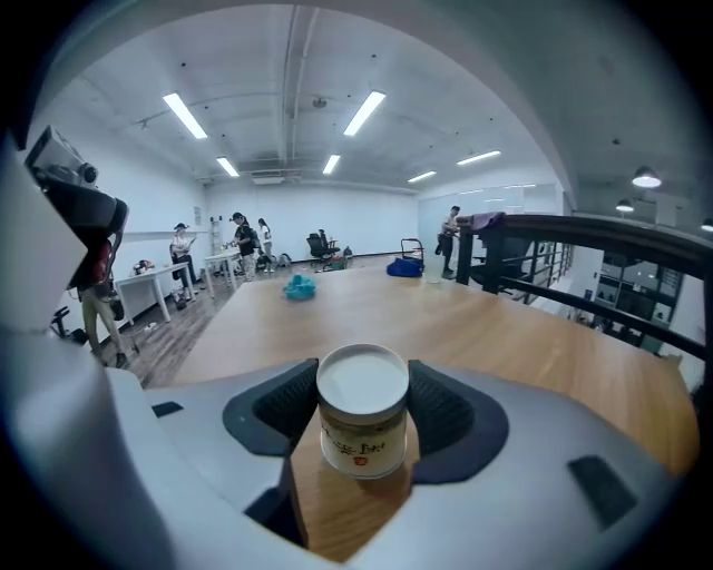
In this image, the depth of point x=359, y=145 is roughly 404.0 centimetres.
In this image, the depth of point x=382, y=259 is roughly 572.0 centimetres.
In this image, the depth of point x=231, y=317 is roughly 37.3 centimetres.
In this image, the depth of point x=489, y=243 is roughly 55.0 centimetres.
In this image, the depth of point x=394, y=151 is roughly 445.2 centimetres.
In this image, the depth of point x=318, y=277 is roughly 73.6 centimetres.
